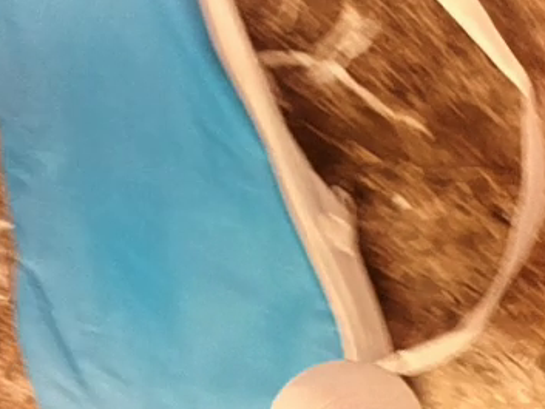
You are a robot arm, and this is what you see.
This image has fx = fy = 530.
### Farther one, the point at <102, 50> or the point at <368, 190>?
the point at <102, 50>

### Camera distance of the point at <84, 283>?
around 250 mm

### Roughly how far is the point at <505, 192> from the point at <84, 283> in the actual scene?
around 196 mm

